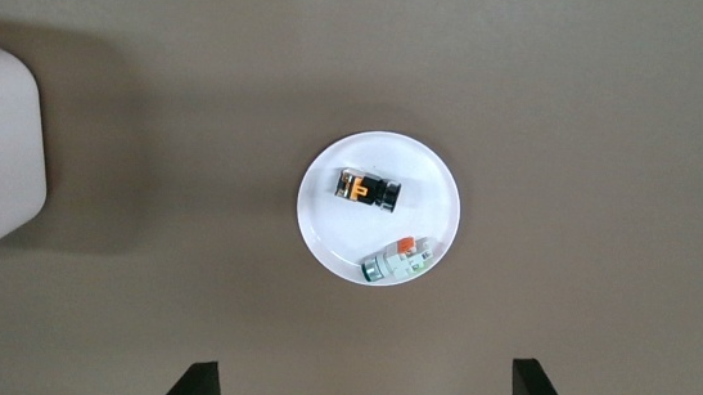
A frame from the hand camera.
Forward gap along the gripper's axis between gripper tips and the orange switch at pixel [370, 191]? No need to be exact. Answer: ~38 centimetres.
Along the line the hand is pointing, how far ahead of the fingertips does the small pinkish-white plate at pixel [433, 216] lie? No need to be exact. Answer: ~41 centimetres.
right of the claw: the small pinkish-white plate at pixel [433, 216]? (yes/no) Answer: Yes.
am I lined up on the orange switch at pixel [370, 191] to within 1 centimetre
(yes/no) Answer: No.
